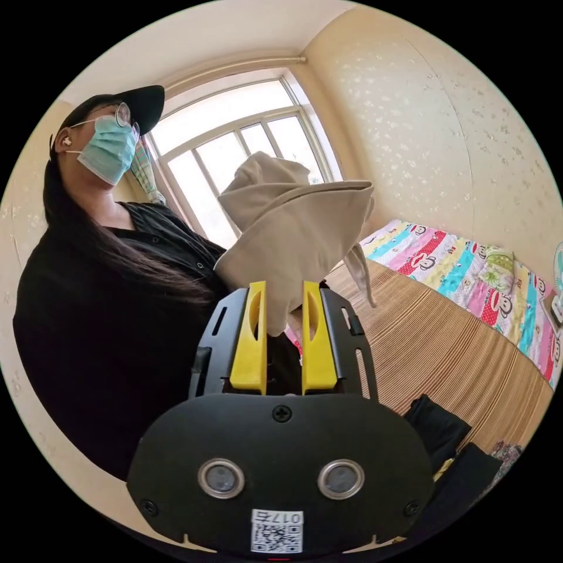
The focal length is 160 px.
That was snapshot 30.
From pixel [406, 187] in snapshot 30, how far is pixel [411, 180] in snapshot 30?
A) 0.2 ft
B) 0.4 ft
B)
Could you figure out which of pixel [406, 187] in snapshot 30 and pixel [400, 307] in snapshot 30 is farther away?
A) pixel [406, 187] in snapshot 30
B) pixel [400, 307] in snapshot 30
A)
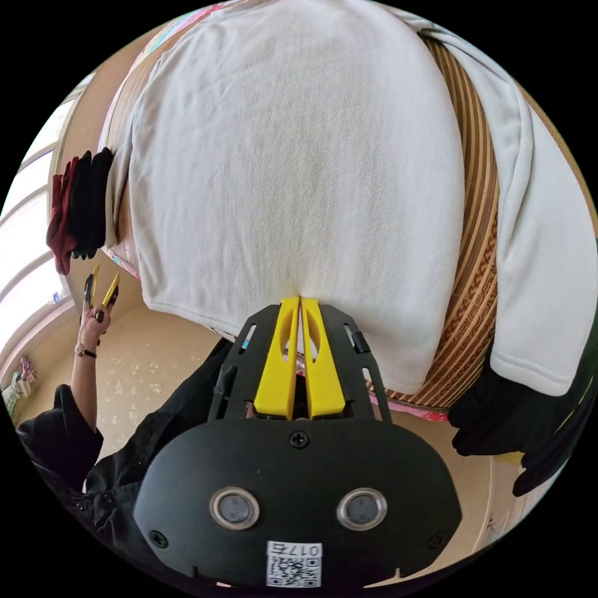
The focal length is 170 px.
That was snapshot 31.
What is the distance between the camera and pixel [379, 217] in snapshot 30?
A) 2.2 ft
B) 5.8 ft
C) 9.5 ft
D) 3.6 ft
B)
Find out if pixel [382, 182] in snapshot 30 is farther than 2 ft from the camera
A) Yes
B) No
A)
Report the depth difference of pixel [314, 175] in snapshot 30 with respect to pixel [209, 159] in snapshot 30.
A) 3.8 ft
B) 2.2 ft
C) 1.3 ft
C)
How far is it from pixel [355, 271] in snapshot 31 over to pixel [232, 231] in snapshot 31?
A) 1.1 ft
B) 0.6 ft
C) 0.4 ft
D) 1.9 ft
C)
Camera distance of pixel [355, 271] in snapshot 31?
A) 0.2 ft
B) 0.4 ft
B)
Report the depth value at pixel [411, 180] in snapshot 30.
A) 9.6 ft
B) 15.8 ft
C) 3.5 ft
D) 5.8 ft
C)
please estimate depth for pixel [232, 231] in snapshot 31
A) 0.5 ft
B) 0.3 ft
A)
